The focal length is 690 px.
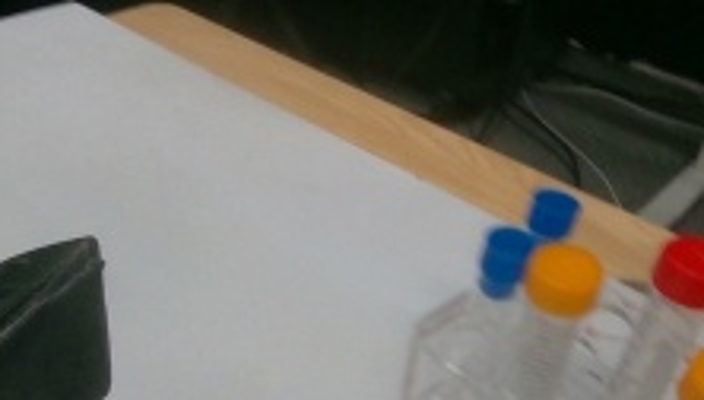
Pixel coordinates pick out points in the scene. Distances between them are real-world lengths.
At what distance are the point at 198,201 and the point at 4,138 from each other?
148mm

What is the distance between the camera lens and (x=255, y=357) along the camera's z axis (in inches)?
12.36

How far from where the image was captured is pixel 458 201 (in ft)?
1.396

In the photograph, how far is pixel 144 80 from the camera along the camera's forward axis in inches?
20.75

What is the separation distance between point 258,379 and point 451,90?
149.8cm

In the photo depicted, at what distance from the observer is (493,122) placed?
5.958 ft

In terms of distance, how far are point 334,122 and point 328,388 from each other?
276 mm

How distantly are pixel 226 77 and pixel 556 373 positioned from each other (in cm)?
43.9

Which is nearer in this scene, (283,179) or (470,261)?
(470,261)

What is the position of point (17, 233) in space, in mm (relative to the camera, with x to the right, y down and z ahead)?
(-181, 18, 374)

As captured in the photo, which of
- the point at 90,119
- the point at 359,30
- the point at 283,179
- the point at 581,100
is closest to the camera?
the point at 283,179

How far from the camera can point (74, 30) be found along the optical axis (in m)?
0.593

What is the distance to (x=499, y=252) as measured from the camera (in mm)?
206

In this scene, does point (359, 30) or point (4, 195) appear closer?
point (4, 195)

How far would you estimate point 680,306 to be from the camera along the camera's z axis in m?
0.188

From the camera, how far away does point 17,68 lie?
20.95 inches

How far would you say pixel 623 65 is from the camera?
2139 millimetres

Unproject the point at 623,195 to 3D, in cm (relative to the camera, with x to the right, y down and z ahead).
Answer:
(62.3, -1.0, 157.8)

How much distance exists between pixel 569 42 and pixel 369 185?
1.897 m

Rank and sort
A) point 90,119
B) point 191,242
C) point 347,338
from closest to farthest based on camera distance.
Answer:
point 347,338
point 191,242
point 90,119

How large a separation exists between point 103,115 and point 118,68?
7.4 centimetres

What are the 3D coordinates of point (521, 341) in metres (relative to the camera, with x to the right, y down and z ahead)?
(0.052, 0.044, 0.211)
